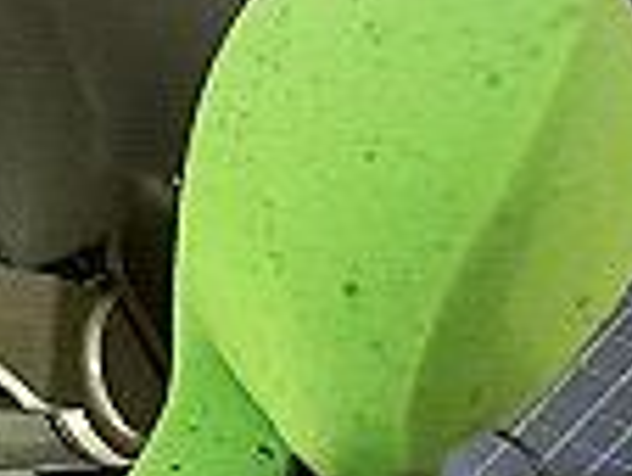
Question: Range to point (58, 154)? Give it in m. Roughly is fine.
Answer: 0.36 m

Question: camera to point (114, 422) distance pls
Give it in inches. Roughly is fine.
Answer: 11 in

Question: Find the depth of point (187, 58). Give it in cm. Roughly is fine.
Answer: 28 cm

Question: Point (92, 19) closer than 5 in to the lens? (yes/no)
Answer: No

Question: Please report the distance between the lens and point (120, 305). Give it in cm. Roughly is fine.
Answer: 30 cm

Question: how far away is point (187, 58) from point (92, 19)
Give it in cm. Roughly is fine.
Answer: 7 cm

